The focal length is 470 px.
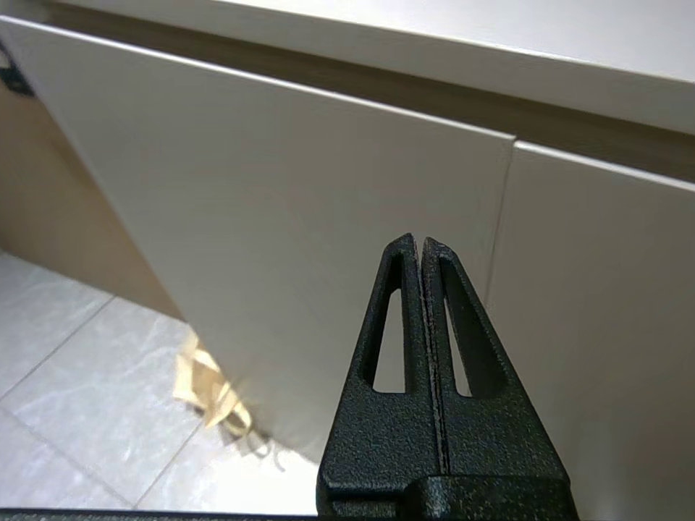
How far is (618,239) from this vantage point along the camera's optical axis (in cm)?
26.3

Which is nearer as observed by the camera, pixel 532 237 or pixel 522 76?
pixel 522 76

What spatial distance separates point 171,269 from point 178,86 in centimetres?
35.5

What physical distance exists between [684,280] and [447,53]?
18.8 cm

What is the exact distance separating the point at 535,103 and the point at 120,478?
125.6 centimetres

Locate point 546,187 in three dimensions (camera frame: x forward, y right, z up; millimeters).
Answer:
(267, 116, 43)

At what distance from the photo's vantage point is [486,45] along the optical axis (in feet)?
0.794

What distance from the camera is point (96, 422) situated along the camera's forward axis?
124.7 centimetres

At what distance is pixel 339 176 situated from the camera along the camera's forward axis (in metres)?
0.360

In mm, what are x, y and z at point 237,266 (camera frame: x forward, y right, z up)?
(570, -129, -8)

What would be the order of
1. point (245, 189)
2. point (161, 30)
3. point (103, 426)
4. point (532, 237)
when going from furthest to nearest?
point (103, 426) → point (245, 189) → point (161, 30) → point (532, 237)

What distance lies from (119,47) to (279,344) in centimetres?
41.3

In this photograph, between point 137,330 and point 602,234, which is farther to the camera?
point 137,330

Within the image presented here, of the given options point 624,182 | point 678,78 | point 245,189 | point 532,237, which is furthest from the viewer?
point 245,189

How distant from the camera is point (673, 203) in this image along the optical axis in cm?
23.2

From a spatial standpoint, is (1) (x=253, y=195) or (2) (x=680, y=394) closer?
(2) (x=680, y=394)

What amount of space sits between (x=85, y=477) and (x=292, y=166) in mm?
1144

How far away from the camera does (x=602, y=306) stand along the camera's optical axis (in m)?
0.303

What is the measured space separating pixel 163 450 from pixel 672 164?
123.1 centimetres

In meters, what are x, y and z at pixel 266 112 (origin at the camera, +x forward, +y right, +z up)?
(0.356, -0.060, 0.110)

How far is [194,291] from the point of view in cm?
70.5

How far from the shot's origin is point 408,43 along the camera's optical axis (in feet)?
0.870

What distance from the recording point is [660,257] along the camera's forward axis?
0.255 m
